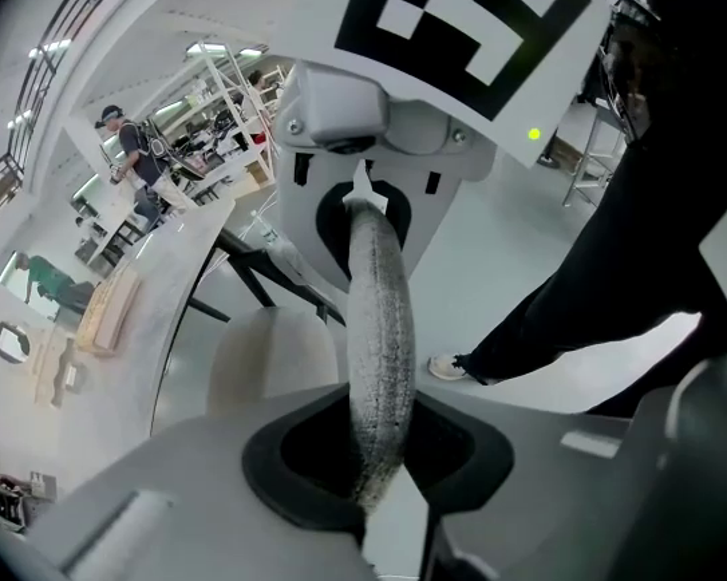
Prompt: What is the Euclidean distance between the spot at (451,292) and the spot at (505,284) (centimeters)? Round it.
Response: roughly 29 cm

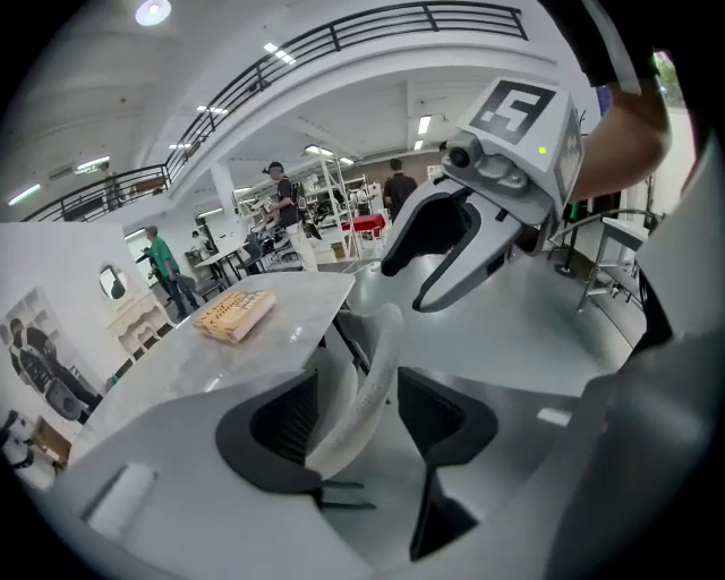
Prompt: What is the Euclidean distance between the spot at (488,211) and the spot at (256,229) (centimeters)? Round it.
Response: roughly 359 cm

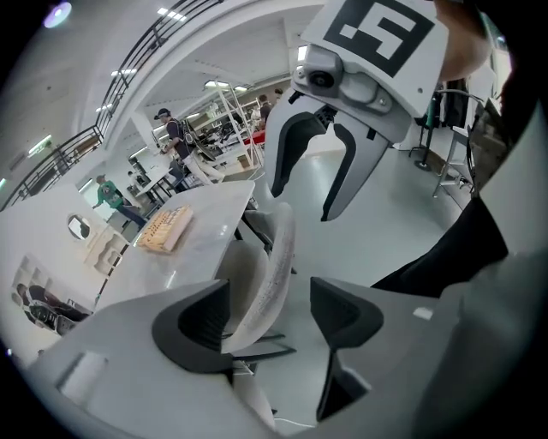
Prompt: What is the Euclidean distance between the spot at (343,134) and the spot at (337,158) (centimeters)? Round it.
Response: roughly 246 cm

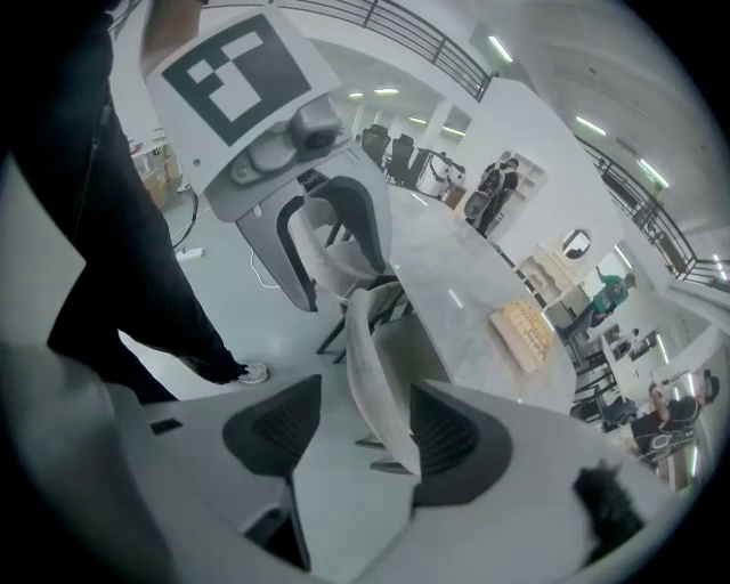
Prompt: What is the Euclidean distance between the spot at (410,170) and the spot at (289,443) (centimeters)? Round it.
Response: roughly 416 cm

